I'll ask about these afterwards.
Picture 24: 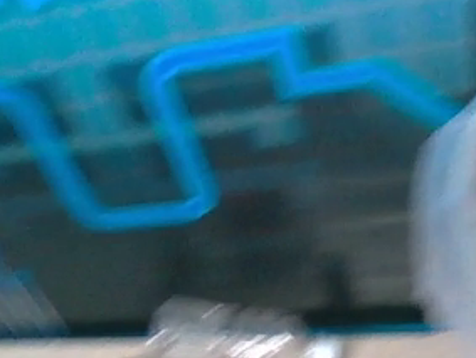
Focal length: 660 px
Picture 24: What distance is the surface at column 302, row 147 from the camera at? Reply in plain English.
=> The camera is 50.0 centimetres from the surface at column 302, row 147.
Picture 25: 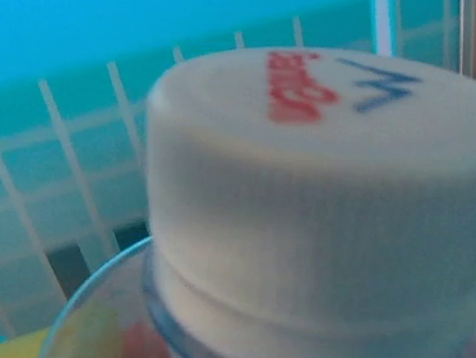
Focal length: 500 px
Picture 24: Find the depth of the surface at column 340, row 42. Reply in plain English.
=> Approximately 44.1 centimetres.
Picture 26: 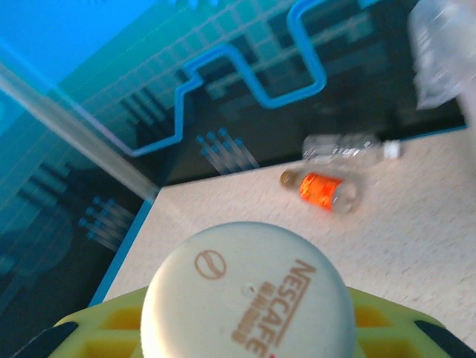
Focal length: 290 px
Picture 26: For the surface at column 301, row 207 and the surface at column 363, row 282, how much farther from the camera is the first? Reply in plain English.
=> It's 14.8 centimetres farther away.
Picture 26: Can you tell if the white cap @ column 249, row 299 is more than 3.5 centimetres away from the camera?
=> yes
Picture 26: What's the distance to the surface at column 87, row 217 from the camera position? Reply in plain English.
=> 82.1 centimetres from the camera.
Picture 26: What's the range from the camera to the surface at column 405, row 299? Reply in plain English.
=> Approximately 37.2 centimetres.
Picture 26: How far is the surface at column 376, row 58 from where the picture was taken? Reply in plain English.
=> Somewhere near 44.1 centimetres.
